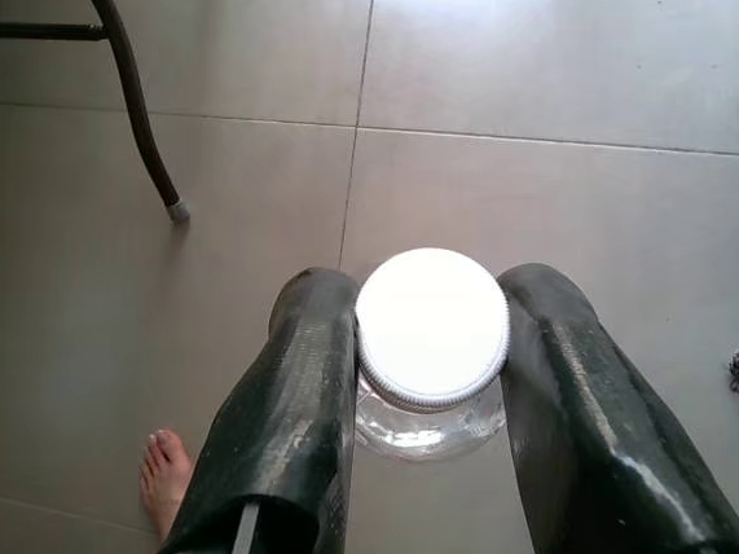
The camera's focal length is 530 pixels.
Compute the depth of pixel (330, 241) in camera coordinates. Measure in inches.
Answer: ~27.0 inches.
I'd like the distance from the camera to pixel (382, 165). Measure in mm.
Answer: ~672 millimetres.
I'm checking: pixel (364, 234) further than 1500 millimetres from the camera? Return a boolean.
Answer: False
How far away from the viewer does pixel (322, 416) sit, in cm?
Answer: ~6.1 centimetres.
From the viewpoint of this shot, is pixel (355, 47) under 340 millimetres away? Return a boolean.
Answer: False
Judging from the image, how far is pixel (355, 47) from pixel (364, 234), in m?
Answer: ~0.248 metres.
